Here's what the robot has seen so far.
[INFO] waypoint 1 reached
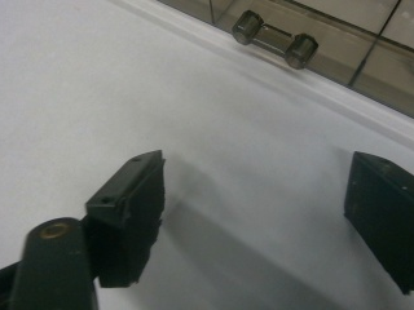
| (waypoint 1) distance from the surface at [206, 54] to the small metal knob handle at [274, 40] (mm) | 36 |
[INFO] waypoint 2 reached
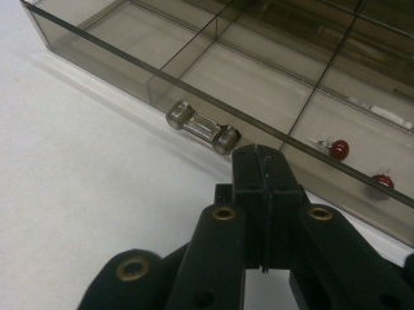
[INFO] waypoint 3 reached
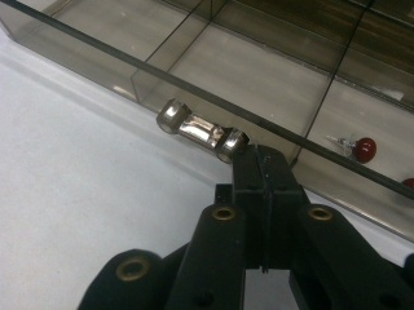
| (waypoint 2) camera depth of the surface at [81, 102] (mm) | 156 |
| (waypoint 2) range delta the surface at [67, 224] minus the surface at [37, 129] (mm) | -24 |
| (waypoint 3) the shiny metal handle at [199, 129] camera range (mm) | 96 |
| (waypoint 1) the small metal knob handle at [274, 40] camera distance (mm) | 112 |
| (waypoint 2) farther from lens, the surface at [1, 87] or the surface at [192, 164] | surface at [1, 87] |
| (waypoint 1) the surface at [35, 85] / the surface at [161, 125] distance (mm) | 69 |
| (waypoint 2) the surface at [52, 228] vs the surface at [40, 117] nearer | surface at [52, 228] |
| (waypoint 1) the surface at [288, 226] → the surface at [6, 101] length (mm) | 142 |
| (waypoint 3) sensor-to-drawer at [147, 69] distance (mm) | 92 |
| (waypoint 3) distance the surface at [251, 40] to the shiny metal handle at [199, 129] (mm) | 82 |
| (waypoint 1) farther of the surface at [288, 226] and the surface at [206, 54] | surface at [206, 54] |
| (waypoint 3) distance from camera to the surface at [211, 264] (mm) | 50 |
